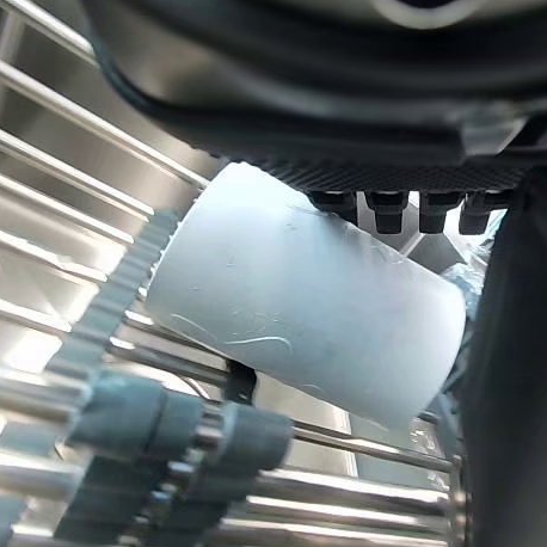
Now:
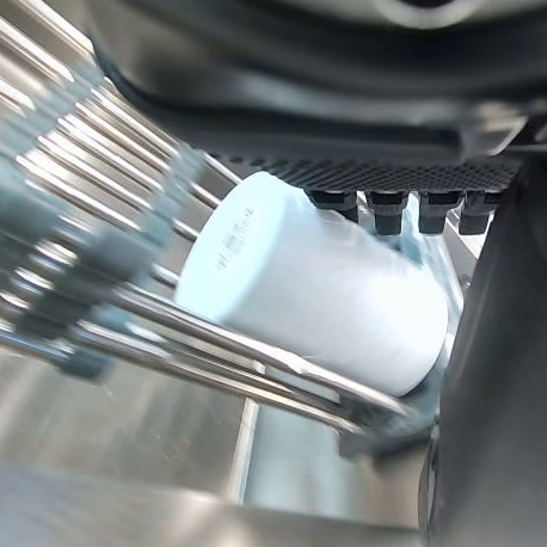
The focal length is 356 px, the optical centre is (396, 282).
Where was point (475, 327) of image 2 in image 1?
on the gripper
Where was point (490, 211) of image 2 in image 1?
on the gripper
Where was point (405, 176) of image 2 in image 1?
on the gripper
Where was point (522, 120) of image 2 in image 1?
on the gripper
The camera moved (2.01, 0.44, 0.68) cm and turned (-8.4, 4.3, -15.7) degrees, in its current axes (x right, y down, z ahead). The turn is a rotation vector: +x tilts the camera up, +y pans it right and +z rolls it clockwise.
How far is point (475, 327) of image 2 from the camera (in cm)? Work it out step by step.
Same point in image 1: it moves with the camera, so can't triangulate
Depth ~ 6.2 cm
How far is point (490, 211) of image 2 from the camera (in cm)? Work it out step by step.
Same point in image 1: it moves with the camera, so can't triangulate
Depth ~ 10.5 cm
